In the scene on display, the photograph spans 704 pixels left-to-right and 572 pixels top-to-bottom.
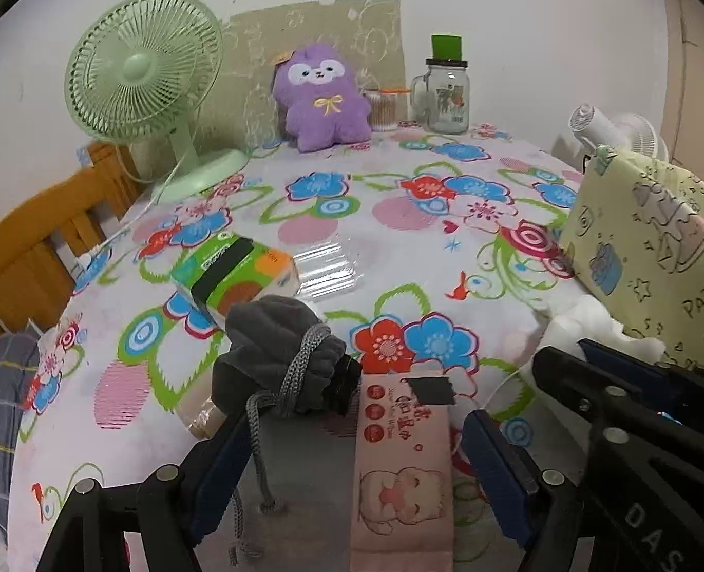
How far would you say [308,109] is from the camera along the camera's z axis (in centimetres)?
42.6

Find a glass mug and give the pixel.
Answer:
(447, 95)

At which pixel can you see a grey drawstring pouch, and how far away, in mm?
(278, 362), 123 mm

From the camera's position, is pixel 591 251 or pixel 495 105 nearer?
pixel 591 251

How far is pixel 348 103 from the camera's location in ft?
1.426

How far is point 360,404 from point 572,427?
9.9 cm

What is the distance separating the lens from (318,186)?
343mm

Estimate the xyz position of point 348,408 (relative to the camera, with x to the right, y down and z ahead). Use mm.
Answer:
(-2, 58, 141)

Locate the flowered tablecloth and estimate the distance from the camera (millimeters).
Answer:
(405, 274), 211 millimeters

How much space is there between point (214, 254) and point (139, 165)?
51.4 centimetres

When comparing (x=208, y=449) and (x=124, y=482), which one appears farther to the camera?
(x=124, y=482)

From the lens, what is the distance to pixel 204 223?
31.8 centimetres

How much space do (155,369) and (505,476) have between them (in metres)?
0.200

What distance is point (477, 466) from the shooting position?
0.086 m

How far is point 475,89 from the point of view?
566 mm

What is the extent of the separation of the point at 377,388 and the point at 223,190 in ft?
1.167

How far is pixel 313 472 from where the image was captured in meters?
0.119

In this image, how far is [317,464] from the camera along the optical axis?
0.399 feet

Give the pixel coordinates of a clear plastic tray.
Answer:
(326,274)

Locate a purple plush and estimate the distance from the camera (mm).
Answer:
(321, 103), 424 mm

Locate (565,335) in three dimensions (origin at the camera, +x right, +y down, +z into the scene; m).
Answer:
(0.100, 0.020, 0.122)

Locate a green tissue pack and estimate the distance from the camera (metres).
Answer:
[235, 274], 0.173 metres
